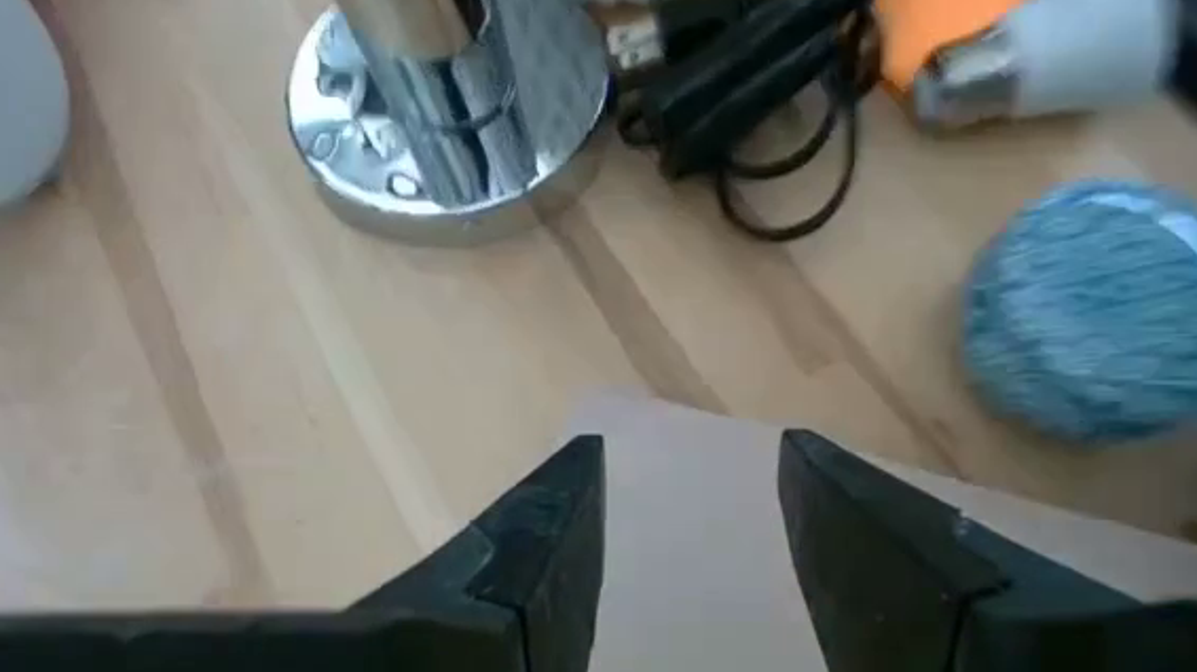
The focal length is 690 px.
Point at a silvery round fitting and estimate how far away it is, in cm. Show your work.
Position in the image: (445, 140)
Edge pixels: (296, 146), (605, 87)
Size in pixels = √((605 − 296)² + (146 − 87)²) = 315 px
Real size ≈ 9.5 cm
Depth = focal length × real size / size in pixels = 690 × 9.5 / 315 = 20.8 cm
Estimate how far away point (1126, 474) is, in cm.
17.9
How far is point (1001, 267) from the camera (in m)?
0.162
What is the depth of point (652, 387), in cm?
19.0
